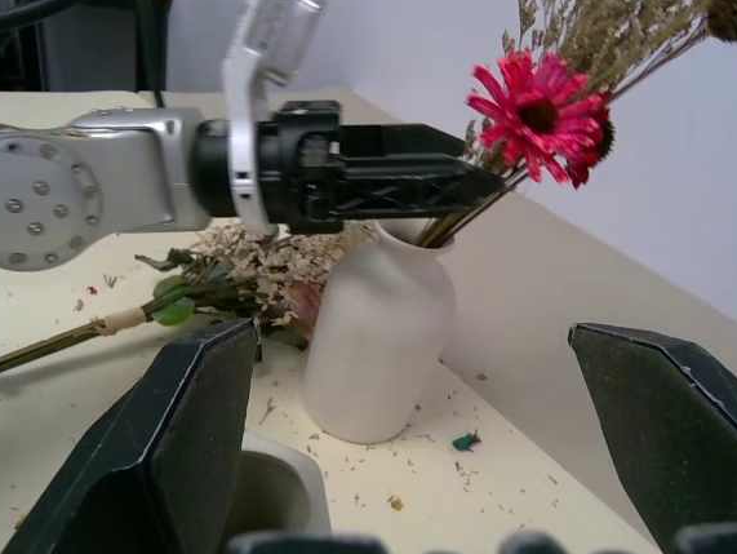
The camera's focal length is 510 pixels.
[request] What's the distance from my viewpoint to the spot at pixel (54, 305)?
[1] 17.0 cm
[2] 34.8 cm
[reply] [2]
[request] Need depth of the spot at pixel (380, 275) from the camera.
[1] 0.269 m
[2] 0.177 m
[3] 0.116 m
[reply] [1]
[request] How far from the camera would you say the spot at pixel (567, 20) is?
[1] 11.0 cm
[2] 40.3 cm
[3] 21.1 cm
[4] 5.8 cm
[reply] [3]
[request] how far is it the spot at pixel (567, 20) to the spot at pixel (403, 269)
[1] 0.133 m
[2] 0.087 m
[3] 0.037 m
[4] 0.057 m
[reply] [1]
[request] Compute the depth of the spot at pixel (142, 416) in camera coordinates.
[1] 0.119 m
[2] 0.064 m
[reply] [2]
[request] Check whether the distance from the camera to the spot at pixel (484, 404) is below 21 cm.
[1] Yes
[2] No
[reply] [2]
